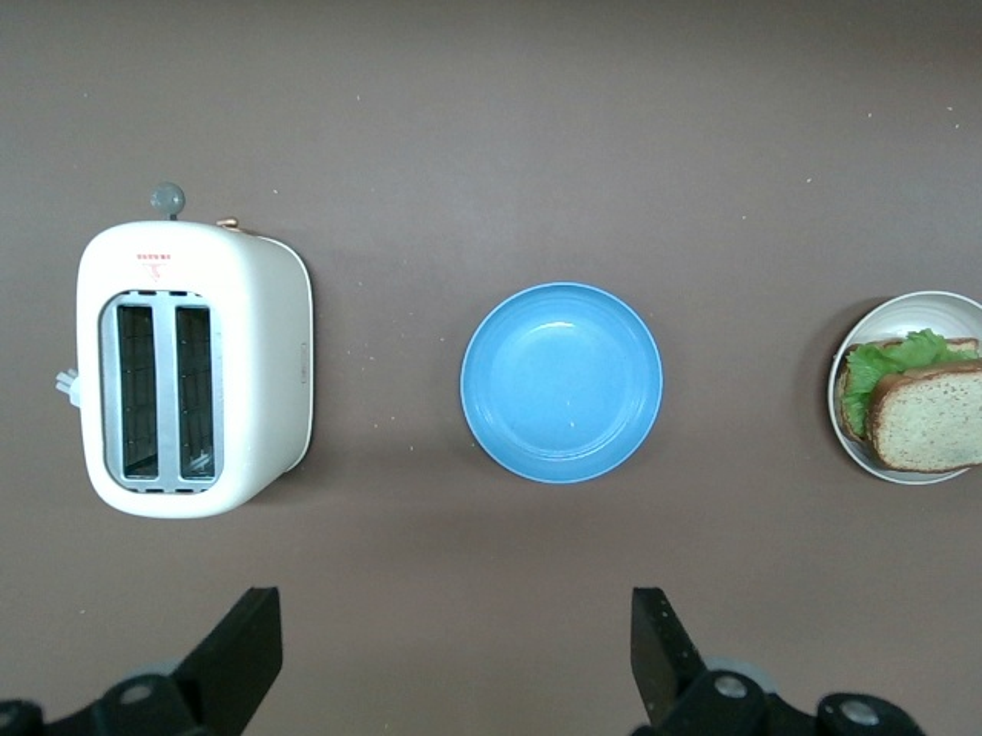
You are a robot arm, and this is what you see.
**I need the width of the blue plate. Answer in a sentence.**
Edge to edge, the blue plate spans 19.8 cm.

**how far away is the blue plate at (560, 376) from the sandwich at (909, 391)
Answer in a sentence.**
distance from the sandwich at (909, 391) to the blue plate at (560, 376) is roughly 32.6 cm

